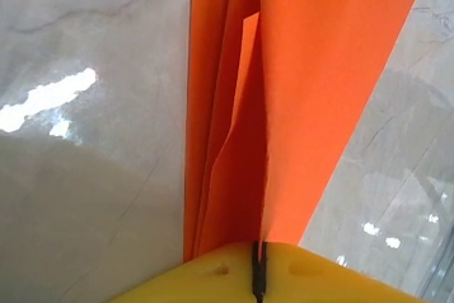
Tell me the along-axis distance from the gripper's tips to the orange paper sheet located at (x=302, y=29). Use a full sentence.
The orange paper sheet located at (x=302, y=29) lies ahead of the gripper tips, along the gripper axis, by 0.8 inches.
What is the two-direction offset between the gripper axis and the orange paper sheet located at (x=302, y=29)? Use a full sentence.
To line the gripper up with the orange paper sheet located at (x=302, y=29) in its own frame, it should move 0.3 inches right and 1.6 inches up.
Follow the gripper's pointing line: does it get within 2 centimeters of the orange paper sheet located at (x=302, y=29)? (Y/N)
N
